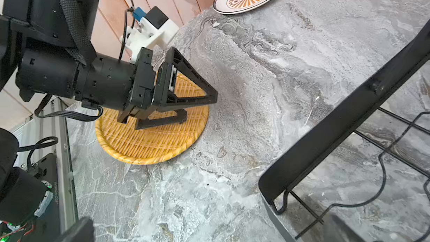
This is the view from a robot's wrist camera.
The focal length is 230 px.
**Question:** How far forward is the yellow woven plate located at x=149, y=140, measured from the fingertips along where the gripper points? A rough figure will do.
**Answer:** 23 cm from the fingertips.

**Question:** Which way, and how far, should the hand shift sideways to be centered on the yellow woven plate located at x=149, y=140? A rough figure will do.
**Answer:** Estimate: 8 cm left.

